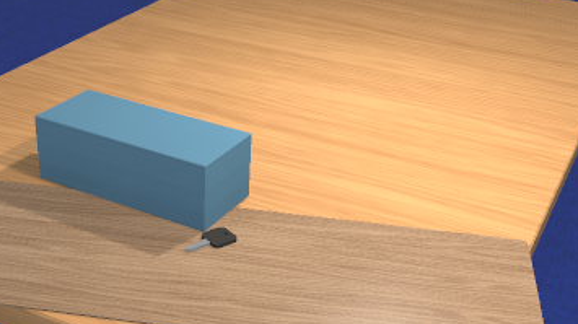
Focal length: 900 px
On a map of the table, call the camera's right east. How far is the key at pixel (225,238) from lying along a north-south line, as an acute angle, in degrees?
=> 49
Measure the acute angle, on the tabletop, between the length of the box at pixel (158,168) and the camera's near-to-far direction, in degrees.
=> 65
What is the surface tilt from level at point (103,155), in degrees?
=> 90
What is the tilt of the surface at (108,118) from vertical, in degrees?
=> 90
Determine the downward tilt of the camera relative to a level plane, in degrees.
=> 26
